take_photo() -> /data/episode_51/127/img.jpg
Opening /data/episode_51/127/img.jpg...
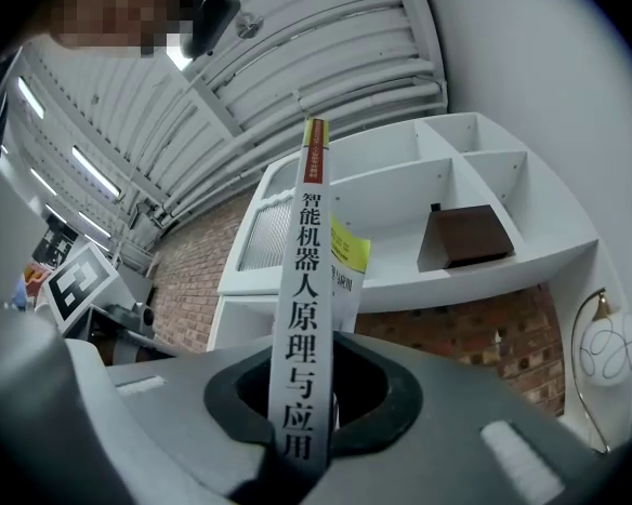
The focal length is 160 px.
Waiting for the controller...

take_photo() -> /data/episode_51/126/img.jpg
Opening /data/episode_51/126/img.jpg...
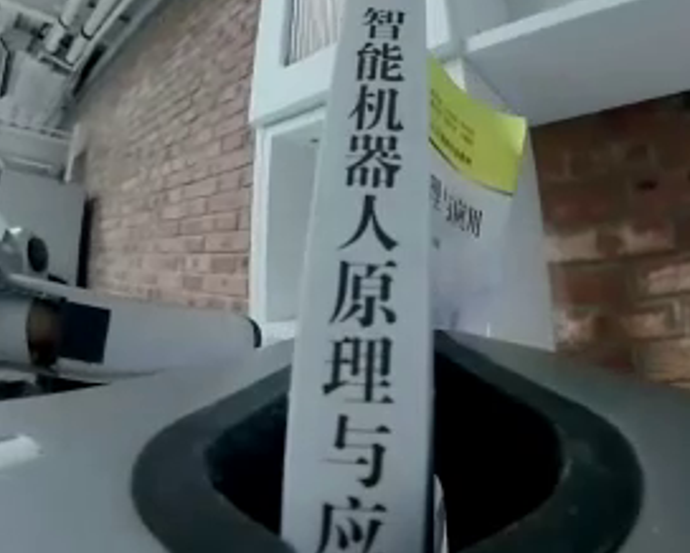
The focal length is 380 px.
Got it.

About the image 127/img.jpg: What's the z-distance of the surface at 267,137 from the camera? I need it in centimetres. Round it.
The camera is 139 centimetres from the surface at 267,137.
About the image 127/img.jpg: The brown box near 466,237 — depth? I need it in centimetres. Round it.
Approximately 21 centimetres.
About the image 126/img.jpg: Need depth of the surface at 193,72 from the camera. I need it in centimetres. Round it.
I'd say 130 centimetres.
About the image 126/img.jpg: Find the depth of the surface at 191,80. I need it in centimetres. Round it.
Around 130 centimetres.
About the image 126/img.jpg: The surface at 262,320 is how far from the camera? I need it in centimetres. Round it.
About 48 centimetres.
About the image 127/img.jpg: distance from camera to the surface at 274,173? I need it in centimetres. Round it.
Maybe 66 centimetres.
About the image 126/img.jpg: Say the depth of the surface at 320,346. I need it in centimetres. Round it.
Estimated at 8 centimetres.
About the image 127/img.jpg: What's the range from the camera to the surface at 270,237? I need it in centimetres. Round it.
Depth: 45 centimetres.
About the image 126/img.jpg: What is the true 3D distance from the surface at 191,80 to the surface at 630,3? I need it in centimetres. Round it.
About 149 centimetres apart.
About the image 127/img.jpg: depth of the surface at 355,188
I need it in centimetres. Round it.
It's roughly 47 centimetres from the lens.
